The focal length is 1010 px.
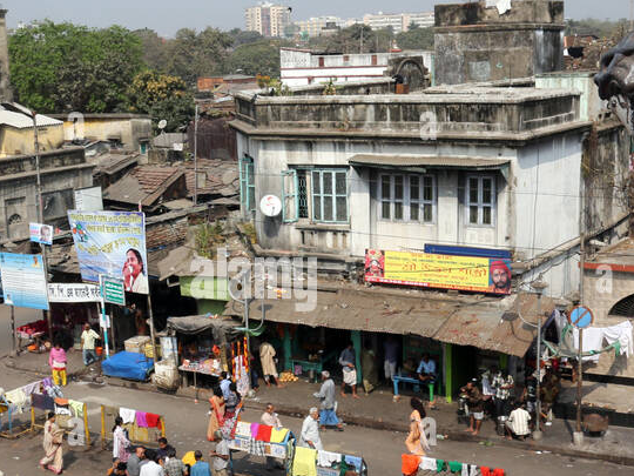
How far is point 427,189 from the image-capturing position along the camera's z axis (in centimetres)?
2297

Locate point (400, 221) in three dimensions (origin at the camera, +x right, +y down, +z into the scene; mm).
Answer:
(1888, -348, 23352)

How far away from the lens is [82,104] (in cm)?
6618

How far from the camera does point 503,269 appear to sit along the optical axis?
2174 centimetres

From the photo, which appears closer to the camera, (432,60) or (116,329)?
(116,329)

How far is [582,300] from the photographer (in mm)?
21915

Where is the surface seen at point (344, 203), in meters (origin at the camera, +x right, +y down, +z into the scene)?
(0.63, -0.77, 24.07)

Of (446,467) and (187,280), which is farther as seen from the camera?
(187,280)

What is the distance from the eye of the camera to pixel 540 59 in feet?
110

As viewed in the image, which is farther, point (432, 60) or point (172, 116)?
point (172, 116)

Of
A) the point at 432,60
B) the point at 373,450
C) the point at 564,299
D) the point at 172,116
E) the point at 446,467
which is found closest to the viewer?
the point at 446,467

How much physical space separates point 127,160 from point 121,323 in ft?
56.9

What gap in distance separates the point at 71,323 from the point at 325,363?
331 inches

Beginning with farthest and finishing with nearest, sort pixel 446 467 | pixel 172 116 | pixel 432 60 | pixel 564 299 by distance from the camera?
pixel 172 116
pixel 432 60
pixel 564 299
pixel 446 467

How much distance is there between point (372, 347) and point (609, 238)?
317 inches

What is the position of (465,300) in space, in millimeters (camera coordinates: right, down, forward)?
(3179, 1360, 22027)

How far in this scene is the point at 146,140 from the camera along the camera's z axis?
175ft

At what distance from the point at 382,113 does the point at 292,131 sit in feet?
7.37

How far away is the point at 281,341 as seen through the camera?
24583 millimetres

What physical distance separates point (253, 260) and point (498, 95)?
7.04 metres

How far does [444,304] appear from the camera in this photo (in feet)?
72.1

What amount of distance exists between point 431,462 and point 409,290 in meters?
7.61

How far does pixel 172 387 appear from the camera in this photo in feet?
78.2
